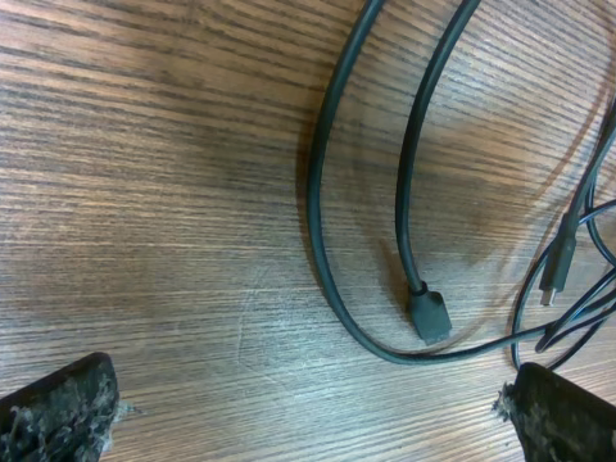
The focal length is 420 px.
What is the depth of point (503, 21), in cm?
12.9
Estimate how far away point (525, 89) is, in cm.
14.7
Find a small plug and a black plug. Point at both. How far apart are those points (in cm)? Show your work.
Small plug: at (564, 245), depth ≈ 17.5 cm
Black plug: at (429, 313), depth ≈ 15.8 cm
Difference across the image ≈ 6.7 cm
Depth difference = 17.5 - 15.8 = 1.7 cm
Straight-line distance = √(difference across the image² + depth difference²) = √(6.7² + 1.7²) = 6.9 cm
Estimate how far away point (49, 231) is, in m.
0.094
